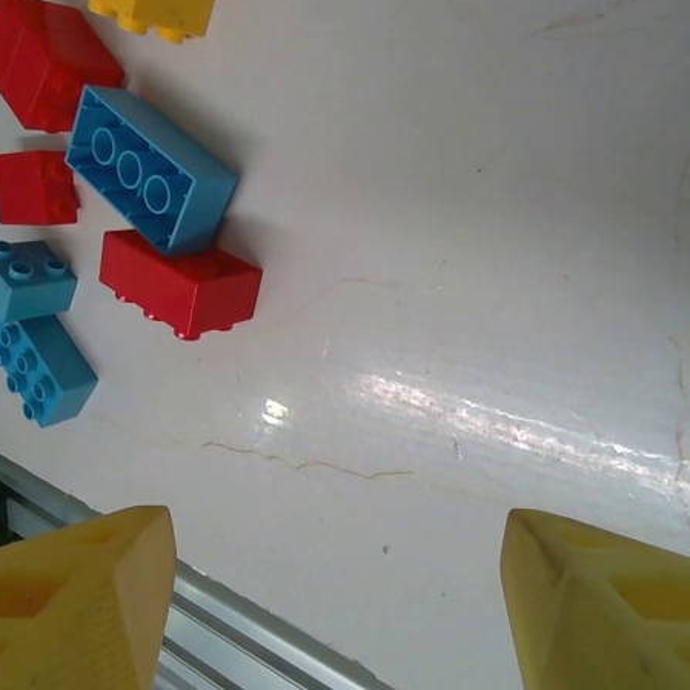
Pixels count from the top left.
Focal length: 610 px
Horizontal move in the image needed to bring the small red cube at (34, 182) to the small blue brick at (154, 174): right.
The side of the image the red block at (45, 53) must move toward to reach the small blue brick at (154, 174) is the right.
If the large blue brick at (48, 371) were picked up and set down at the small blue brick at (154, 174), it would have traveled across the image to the right.
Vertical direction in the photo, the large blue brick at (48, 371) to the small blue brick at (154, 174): up.
